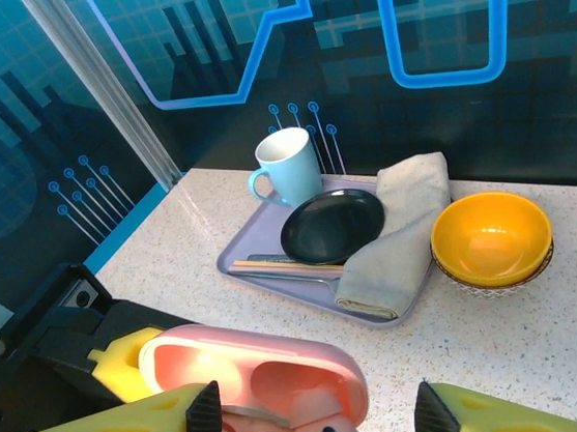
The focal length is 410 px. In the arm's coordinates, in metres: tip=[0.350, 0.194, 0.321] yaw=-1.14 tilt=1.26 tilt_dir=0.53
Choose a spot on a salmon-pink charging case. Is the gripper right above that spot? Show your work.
Salmon-pink charging case: at (256, 363)
Where the gripper would land: (331, 422)
Error right in the image ≈ -0.017 m
Error up in the image ≈ 0.014 m
Image right, in the arm's axes = (cos(yaw), sin(yaw)) = (cos(-1.14), sin(-1.14)) = (0.418, -0.909)
Image up, in the arm's axes = (-sin(yaw), cos(yaw)) = (0.909, 0.418)
Move = error right * image right + error up * image up = -0.017 * (0.418, -0.909) + 0.014 * (0.909, 0.418) = (0.006, 0.021) m
New position = tip + move = (0.350, 0.194) + (0.006, 0.021) = (0.356, 0.215) m
Length of the move = sqrt(0.006^2 + 0.021^2) = 0.022 m
Lined up (within 0.02 m)? 0.022 >= 0.02, so no
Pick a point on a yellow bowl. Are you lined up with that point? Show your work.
Yellow bowl: at (493, 238)
Where the gripper would land: (331, 422)
Error right in the image ≈ 0.122 m
Error up in the image ≈ 0.280 m
Image right, in the arm's axes = (cos(yaw), sin(yaw)) = (cos(-1.14), sin(-1.14)) = (0.418, -0.909)
Image up, in the arm's axes = (-sin(yaw), cos(yaw)) = (0.909, 0.418)
Move = error right * image right + error up * image up = 0.122 * (0.418, -0.909) + 0.280 * (0.909, 0.418) = (0.306, 0.006) m
New position = tip + move = (0.350, 0.194) + (0.306, 0.006) = (0.656, 0.200) m
Length of the move = sqrt(0.306^2 + 0.006^2) = 0.306 m
Lined up (within 0.02 m)? 0.306 >= 0.02, so no
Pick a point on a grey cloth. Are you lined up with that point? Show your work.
Grey cloth: at (398, 233)
Where the gripper would land: (331, 422)
Error right in the image ≈ 0.024 m
Error up in the image ≈ 0.319 m
Image right, in the arm's axes = (cos(yaw), sin(yaw)) = (cos(-1.14), sin(-1.14)) = (0.418, -0.909)
Image up, in the arm's axes = (-sin(yaw), cos(yaw)) = (0.909, 0.418)
Move = error right * image right + error up * image up = 0.024 * (0.418, -0.909) + 0.319 * (0.909, 0.418) = (0.300, 0.112) m
New position = tip + move = (0.350, 0.194) + (0.300, 0.112) = (0.650, 0.306) m
Length of the move = sqrt(0.300^2 + 0.112^2) = 0.320 m
Lined up (within 0.02 m)? 0.320 >= 0.02, so no
